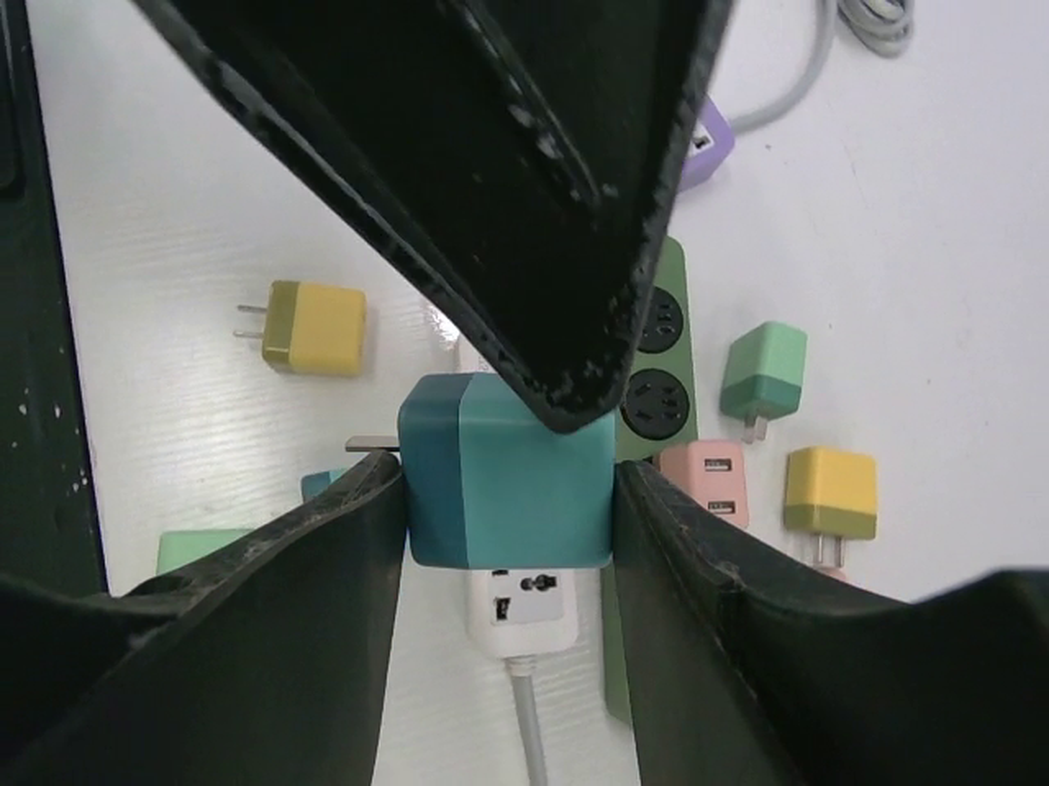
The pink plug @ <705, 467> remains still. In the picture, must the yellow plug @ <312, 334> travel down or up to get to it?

Down

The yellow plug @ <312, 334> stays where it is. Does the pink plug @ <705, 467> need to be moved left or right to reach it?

Left

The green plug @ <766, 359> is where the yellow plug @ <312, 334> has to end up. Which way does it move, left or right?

Right

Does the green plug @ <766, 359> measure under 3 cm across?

No

